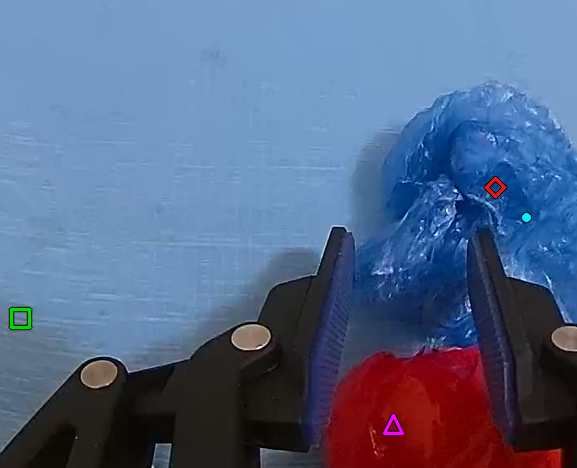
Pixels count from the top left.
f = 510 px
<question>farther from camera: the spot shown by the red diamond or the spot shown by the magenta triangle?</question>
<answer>spot shown by the red diamond</answer>
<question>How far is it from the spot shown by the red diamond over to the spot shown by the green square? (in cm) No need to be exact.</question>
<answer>13</answer>
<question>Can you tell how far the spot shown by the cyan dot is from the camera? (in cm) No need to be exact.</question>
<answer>13</answer>
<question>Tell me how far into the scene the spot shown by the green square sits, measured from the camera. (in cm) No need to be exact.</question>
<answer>13</answer>
